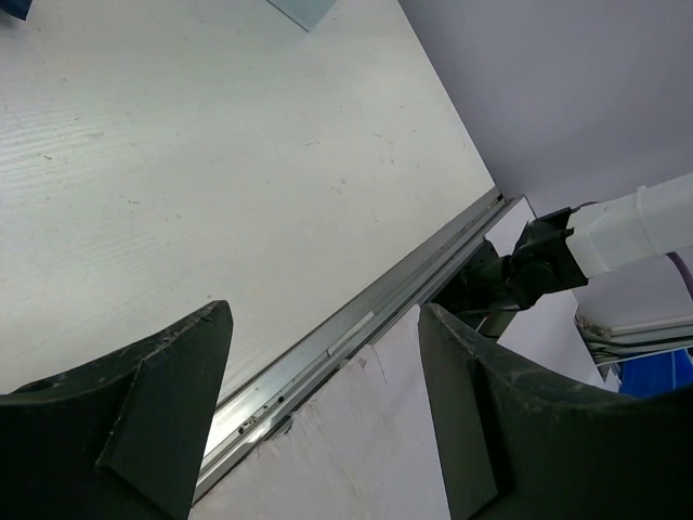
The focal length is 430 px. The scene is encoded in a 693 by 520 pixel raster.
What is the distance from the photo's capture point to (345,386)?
37.2cm

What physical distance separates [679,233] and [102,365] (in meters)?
0.437

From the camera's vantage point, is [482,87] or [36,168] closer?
[36,168]

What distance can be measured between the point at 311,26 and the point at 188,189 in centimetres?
27.6

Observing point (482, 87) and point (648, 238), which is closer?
point (648, 238)

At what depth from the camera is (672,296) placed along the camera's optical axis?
66.1 cm

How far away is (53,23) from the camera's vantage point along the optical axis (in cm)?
30.4

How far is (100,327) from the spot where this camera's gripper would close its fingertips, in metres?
0.188

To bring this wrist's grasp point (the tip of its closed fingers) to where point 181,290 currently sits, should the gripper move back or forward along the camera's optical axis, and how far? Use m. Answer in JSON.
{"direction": "forward", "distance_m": 0.159}

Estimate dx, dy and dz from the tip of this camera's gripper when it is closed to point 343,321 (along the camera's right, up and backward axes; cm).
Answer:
(1.1, -3.7, -25.2)

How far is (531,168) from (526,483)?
739mm

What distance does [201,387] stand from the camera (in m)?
0.120

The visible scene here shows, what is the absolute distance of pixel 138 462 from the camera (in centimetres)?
8.4

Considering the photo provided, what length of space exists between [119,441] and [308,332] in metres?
0.294

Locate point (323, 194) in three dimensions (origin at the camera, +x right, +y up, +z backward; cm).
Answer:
(-1.5, 7.0, -43.0)

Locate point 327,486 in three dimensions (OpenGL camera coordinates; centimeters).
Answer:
(-0.8, -17.6, -33.4)

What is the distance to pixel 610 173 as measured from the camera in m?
0.651

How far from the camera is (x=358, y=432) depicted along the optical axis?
1.206ft

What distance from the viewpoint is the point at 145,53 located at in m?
0.345

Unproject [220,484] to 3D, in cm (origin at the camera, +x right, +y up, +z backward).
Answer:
(-7.9, -14.8, -28.4)

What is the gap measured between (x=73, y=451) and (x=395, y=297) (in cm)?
40.7

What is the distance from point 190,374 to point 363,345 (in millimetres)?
308

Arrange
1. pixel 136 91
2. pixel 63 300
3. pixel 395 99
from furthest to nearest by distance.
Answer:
pixel 395 99
pixel 136 91
pixel 63 300

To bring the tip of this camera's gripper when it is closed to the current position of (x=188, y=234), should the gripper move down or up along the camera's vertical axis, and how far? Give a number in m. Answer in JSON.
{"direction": "up", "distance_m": 0.039}

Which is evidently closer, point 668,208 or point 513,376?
point 513,376

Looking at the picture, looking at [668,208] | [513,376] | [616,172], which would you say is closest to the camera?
[513,376]

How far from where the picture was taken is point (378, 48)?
1.908 feet
